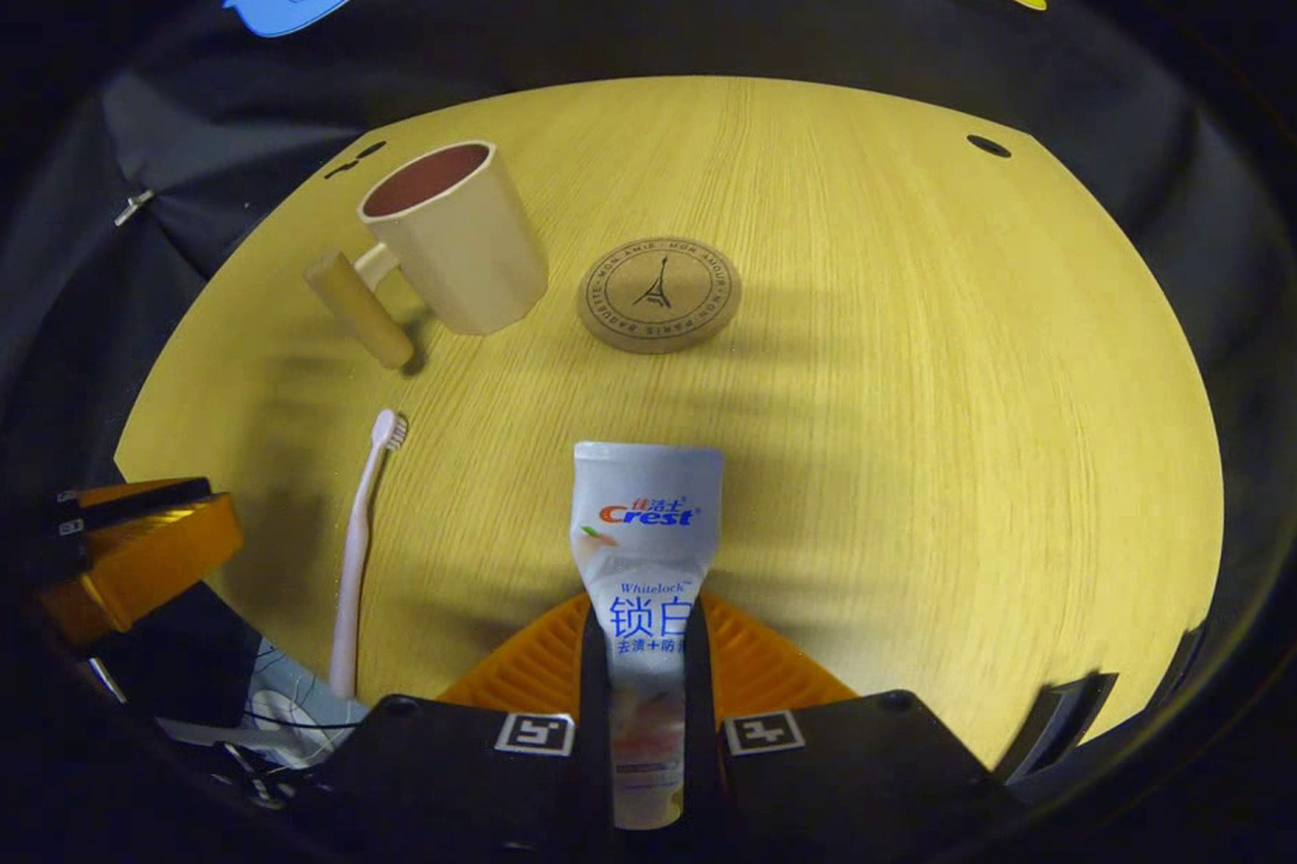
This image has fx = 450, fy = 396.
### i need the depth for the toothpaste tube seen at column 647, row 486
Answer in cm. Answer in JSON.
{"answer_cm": 14.2}

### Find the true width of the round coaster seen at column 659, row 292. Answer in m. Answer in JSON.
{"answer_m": 0.095}

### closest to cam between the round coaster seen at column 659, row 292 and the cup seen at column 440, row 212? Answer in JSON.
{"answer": "cup"}

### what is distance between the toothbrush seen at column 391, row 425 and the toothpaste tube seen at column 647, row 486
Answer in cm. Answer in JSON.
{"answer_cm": 16.4}

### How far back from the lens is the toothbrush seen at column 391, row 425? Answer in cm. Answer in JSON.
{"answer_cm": 22.9}

